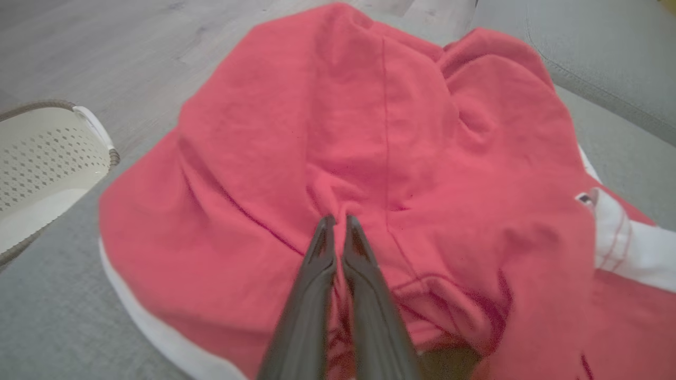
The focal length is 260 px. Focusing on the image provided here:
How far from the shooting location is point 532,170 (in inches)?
4.36

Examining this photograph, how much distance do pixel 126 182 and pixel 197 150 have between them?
38 millimetres

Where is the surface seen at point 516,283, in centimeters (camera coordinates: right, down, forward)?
(5.4, 2.5, 7.7)

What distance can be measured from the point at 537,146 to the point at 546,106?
22 mm

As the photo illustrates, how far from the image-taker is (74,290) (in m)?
0.098

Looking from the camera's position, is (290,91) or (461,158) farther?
(461,158)

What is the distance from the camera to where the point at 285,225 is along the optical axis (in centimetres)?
9.4

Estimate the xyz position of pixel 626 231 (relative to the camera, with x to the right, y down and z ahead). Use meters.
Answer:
(0.113, 0.012, 0.095)

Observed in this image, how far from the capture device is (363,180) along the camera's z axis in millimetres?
106

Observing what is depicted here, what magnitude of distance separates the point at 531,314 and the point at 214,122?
0.121m

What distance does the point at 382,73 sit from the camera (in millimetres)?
110

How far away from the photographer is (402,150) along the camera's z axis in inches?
4.20

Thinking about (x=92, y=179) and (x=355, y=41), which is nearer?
(x=355, y=41)

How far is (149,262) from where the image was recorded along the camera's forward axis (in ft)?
0.304

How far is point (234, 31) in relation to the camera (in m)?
0.803

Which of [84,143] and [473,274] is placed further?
[84,143]

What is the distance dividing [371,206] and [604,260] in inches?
3.76
